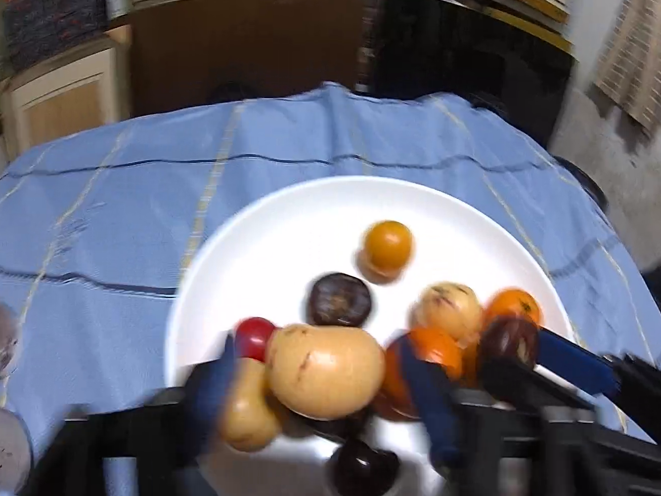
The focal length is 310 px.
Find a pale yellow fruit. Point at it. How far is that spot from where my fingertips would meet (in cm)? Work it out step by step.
Where the fingertips would meet: pixel (316, 340), depth ≈ 13.1 cm
Pale yellow fruit: pixel (325, 372), depth ≈ 10.7 cm
Forward = object depth - fingertip depth = 10.7 - 13.1 = -2.4 cm
Right of the fingertips ≈ 0.3 cm
Down from the fingertips ≈ 0.6 cm
Total distance = √(forward² + right² + down²) = √((-2.4)² + 0.3² + 0.6²) = 2.5 cm
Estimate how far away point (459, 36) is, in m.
1.637
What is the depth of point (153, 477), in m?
0.045
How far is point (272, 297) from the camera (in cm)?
19.4
